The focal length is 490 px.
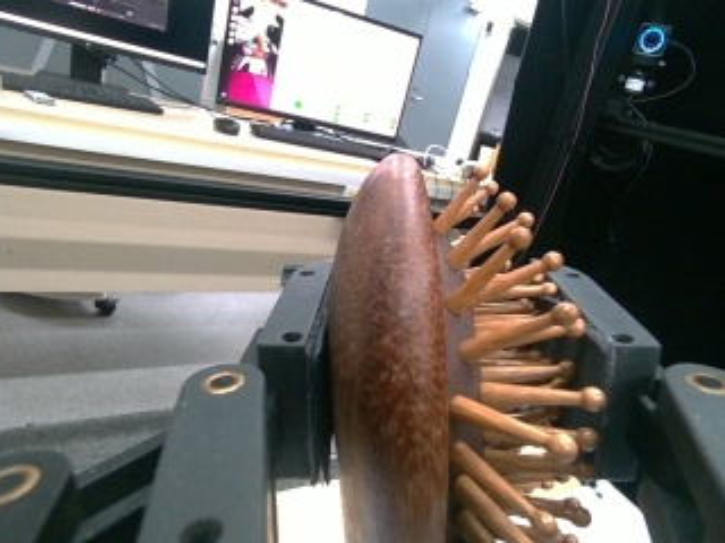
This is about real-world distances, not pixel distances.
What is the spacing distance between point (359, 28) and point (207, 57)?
0.471 meters

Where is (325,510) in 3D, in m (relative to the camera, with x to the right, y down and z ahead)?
(-0.032, 0.207, 0.427)

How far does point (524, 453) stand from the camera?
0.085m

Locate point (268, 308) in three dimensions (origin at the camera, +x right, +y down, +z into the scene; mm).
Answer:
(-381, 153, 2029)

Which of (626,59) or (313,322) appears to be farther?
(626,59)

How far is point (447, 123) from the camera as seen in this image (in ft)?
15.643

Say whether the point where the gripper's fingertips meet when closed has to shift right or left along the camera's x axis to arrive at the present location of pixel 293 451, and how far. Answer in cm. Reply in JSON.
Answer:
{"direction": "left", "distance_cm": 2.6}

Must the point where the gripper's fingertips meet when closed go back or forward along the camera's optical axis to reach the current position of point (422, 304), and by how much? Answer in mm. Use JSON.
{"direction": "back", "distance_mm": 39}

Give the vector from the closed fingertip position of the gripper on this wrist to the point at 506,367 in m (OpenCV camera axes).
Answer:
(0.013, 0.011, -0.019)

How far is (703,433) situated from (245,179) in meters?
1.242

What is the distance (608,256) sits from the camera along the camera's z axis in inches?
53.09

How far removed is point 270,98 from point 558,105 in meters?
0.849

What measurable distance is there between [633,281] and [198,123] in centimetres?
125.0

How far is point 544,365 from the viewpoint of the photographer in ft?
0.305

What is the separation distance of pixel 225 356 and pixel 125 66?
95.4cm

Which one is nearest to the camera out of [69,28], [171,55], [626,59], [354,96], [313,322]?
[313,322]

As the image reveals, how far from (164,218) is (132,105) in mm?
319

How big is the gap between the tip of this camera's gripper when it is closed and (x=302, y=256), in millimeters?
1360

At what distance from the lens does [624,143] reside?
125.8cm

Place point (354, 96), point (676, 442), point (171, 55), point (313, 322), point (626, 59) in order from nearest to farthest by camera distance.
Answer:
point (676, 442) → point (313, 322) → point (626, 59) → point (171, 55) → point (354, 96)

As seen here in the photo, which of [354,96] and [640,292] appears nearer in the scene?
[640,292]

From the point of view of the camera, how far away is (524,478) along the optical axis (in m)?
0.085

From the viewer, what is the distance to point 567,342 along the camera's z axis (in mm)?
89

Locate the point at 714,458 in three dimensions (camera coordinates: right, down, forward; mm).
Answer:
(42, 22, 56)

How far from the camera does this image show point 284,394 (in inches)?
3.16

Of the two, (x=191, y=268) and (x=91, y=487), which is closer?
(x=91, y=487)

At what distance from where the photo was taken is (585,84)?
3.861 ft
